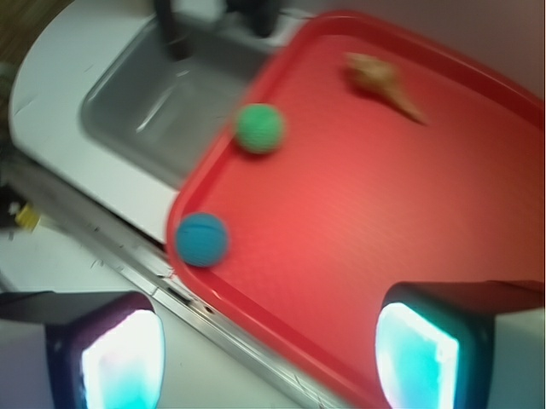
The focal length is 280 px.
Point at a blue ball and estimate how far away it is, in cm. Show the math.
Pixel: (194, 247)
Endpoints: (202, 213), (202, 267)
Apparent span = 267 − 213 = 54 px
Physical span ≈ 4.5 cm
Distance = focal length × physical span / apparent span = 280 × 4.5 / 54 = 23.3 cm
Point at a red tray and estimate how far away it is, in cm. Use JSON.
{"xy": [372, 199], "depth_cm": 24.8}
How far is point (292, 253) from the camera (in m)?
0.244
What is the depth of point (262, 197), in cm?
25.7
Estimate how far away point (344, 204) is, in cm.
24.9
